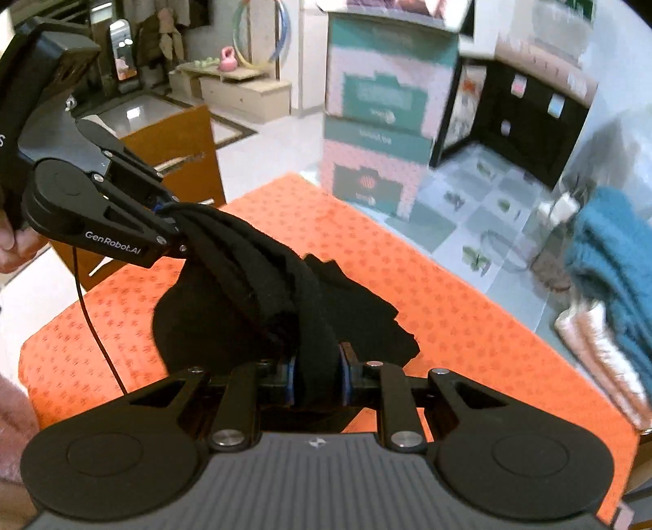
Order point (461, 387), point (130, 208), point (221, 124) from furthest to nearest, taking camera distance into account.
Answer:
point (221, 124) > point (130, 208) > point (461, 387)

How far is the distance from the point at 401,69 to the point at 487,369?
38.9 centimetres

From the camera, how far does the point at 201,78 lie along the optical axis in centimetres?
276.0

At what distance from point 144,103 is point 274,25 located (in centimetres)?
232.1

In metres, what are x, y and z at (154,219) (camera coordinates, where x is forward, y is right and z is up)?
(0.146, -0.090, 0.031)

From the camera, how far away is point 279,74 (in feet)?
7.995

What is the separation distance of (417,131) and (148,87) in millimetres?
5028

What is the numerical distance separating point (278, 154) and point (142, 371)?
2087 mm

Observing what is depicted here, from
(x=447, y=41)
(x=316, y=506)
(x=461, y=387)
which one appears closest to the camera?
(x=316, y=506)

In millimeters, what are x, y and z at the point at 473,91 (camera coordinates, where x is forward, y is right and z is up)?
(553, 364, 440)

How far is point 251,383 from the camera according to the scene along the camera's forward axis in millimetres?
81

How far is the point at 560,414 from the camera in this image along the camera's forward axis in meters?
0.274

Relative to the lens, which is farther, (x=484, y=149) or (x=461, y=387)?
(x=484, y=149)

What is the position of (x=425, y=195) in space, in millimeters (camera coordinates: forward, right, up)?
(537, 201, 157)

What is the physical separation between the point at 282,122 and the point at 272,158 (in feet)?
2.294

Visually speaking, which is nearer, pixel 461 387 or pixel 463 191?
pixel 461 387

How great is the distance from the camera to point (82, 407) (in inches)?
10.35

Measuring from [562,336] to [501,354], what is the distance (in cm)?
12.4

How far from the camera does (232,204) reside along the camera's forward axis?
1.609ft

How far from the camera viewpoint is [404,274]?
1.349ft

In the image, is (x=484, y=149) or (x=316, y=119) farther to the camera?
(x=316, y=119)

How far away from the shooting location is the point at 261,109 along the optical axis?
2396 millimetres

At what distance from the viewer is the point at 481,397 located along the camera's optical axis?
0.237 ft
